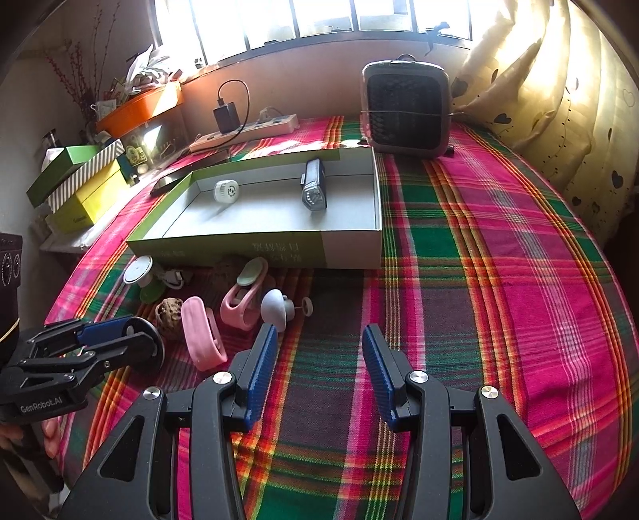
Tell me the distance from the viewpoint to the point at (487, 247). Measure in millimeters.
Roughly 170 millimeters from the viewpoint.
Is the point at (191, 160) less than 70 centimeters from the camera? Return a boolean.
true
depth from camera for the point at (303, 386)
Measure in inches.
Estimated at 5.0 inches.
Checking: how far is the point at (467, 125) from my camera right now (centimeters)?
The point at (467, 125) sits about 41.4 centimeters away.
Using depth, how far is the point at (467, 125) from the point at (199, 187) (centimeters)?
Roughly 56.2 centimeters in a straight line.
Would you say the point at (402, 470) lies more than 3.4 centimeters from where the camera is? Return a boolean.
true
